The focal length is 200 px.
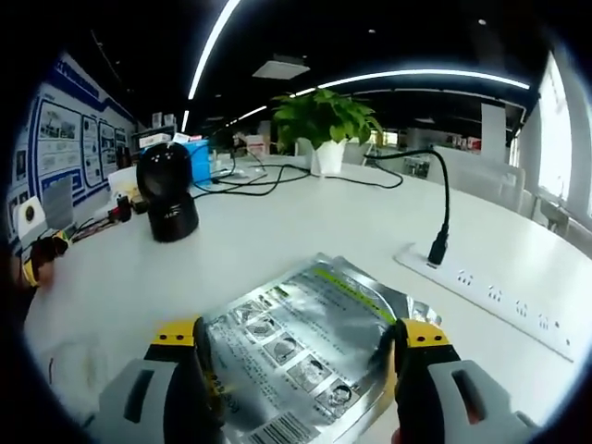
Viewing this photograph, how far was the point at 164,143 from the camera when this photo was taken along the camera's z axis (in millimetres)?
200

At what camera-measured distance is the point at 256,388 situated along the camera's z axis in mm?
77

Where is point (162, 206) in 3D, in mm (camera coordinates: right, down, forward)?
(-199, -29, 213)

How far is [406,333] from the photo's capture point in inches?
3.22

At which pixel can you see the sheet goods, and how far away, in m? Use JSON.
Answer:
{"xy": [305, 347], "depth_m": 0.105}

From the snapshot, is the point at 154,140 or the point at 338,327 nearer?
the point at 338,327

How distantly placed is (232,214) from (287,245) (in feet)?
0.48

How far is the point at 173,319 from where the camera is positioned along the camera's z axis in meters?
0.12

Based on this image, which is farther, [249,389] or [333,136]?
[333,136]

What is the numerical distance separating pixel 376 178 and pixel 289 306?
55.6cm

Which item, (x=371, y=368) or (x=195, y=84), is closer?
(x=371, y=368)

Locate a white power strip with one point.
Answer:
[490, 301]

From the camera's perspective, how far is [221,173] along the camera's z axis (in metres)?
0.68

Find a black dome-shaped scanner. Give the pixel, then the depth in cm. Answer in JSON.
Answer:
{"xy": [169, 191], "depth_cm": 21.4}

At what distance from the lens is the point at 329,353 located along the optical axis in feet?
0.33

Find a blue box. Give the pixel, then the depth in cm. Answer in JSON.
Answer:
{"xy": [197, 159], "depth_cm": 50.4}

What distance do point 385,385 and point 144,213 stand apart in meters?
0.52

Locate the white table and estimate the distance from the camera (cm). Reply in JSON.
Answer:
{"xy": [305, 227], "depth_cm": 27.1}

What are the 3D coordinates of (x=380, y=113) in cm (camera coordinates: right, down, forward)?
(199.1, -315.5, 445.2)

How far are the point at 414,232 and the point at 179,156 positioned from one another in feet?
1.14

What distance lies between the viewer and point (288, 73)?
3.15 metres

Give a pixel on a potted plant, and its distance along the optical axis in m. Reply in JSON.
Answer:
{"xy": [324, 125], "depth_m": 0.544}

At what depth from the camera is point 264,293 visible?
0.492 ft
